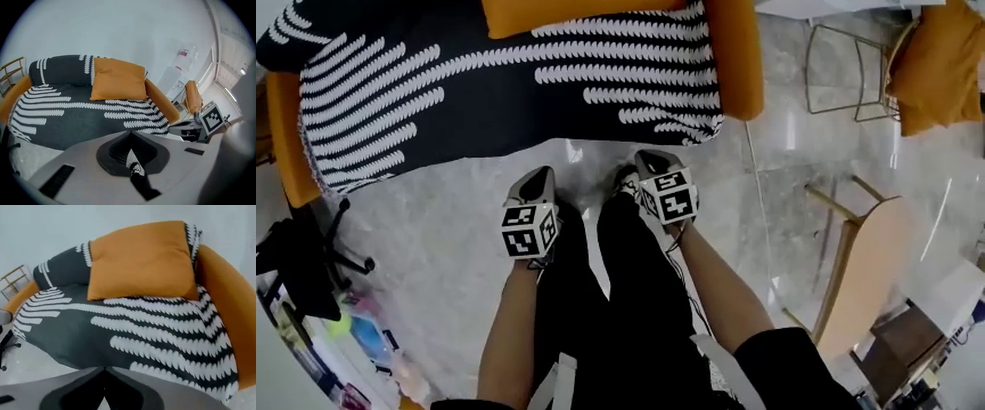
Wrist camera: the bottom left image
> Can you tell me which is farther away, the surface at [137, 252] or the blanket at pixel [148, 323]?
The surface at [137, 252].
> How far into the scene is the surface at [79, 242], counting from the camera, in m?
~0.642 meters.
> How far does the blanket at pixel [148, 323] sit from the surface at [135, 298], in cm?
~15.4 centimeters.
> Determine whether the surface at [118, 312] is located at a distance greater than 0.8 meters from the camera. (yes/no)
No.
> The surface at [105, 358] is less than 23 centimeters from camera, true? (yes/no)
No.
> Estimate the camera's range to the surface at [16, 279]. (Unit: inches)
~31.0 inches.
